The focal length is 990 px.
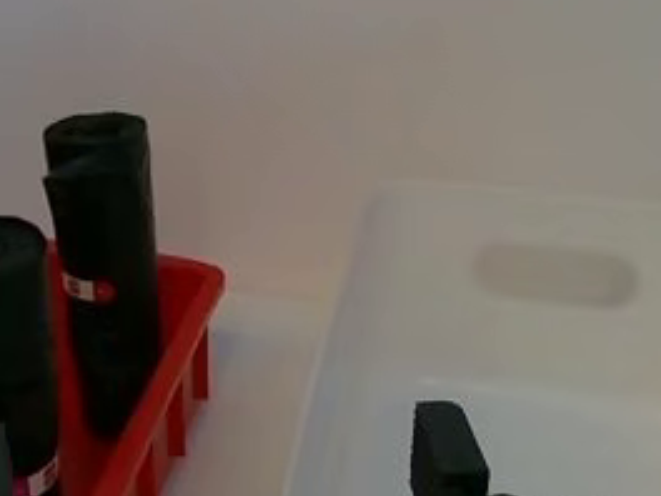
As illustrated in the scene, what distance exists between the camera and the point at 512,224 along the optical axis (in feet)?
1.680

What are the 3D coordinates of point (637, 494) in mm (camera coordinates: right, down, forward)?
(138, 111, 488)

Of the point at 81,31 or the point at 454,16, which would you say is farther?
the point at 81,31

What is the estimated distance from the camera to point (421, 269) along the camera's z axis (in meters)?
0.525

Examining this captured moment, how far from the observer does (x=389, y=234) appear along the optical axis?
1.683 feet

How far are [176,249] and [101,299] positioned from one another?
0.180 meters

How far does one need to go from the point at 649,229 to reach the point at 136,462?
272 millimetres

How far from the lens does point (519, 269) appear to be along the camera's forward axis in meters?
0.521

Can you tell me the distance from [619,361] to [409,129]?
0.162 m

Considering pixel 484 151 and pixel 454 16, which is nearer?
pixel 454 16

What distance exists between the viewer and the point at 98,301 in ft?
1.479

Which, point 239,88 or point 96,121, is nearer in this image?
point 96,121

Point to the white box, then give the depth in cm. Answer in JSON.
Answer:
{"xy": [569, 412], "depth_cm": 53.5}

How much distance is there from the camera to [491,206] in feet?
1.673

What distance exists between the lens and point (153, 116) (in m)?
0.587

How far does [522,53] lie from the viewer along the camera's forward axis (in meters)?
0.534

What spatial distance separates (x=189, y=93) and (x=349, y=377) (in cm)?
20.0

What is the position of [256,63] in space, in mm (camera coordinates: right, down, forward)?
(-42, -106, 560)
